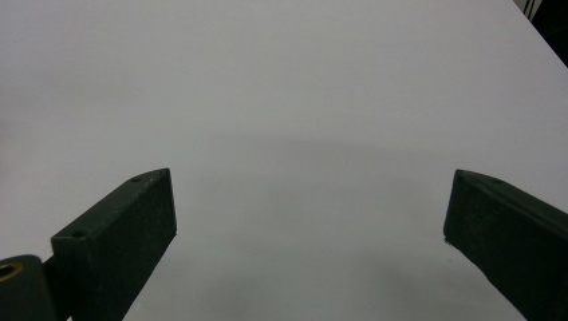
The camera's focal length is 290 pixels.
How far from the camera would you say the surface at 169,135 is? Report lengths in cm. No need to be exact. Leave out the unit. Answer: 16
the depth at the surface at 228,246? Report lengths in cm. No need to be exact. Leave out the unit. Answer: 12
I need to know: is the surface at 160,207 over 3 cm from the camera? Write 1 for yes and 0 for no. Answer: 1
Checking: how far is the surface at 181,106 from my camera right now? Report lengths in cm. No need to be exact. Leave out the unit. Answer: 18
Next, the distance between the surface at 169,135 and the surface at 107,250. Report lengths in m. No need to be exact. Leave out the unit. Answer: 0.11
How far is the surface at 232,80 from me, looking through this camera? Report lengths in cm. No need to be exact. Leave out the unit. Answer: 19
